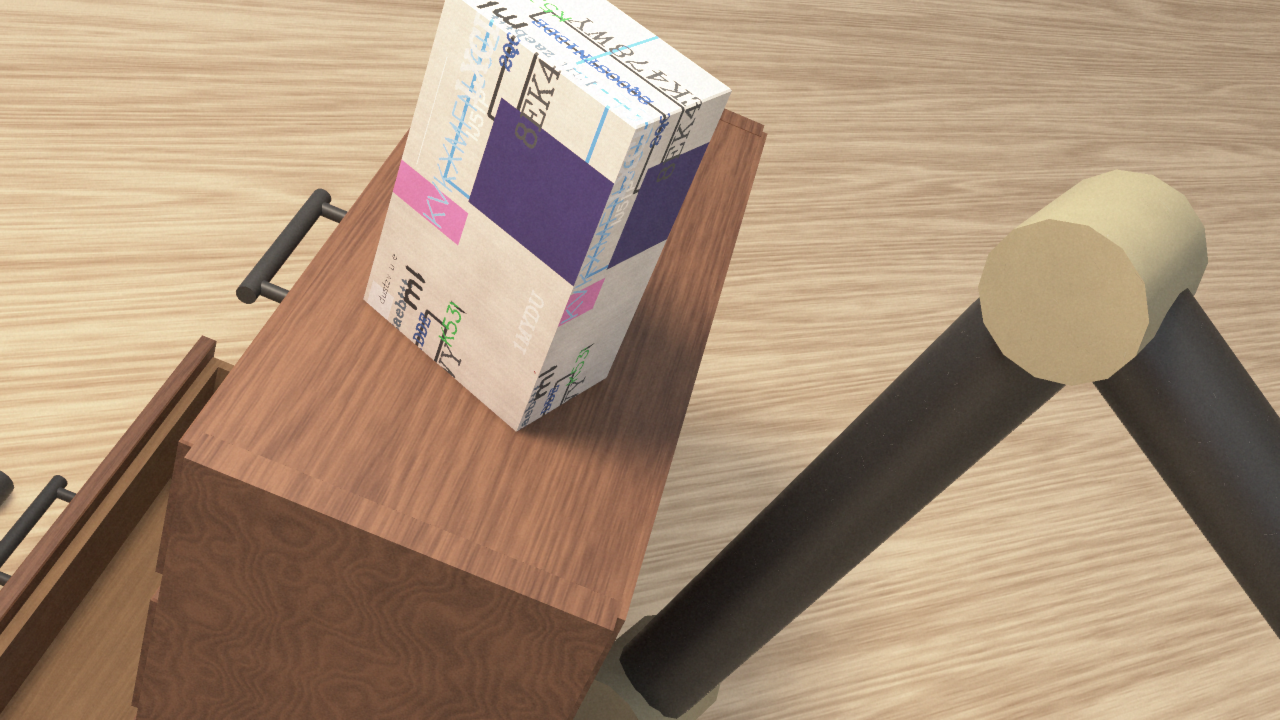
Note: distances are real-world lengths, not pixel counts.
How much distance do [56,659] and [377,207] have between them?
438 mm

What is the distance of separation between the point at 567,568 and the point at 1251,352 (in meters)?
1.50

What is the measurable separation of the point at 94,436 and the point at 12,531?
17.4 cm

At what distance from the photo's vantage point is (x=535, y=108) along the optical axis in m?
0.54

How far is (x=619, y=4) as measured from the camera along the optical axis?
1.95 meters

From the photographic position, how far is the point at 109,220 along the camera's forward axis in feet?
4.21

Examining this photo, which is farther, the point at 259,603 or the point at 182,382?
the point at 182,382

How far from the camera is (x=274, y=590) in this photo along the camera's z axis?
57.8 centimetres

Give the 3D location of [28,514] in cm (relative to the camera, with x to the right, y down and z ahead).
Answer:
(-41.2, 10.4, 94.6)

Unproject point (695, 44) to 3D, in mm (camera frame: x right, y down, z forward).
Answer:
(77, -436, 1938)

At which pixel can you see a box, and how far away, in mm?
[538, 194], 555 mm

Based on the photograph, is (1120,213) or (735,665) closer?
(1120,213)

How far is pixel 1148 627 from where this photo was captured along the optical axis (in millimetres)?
1350

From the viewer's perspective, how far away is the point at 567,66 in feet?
1.74

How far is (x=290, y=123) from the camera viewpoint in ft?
4.88

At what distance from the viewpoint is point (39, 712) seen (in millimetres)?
896

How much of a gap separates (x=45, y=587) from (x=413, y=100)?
2.778 ft

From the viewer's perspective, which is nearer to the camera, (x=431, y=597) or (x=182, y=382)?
(x=431, y=597)
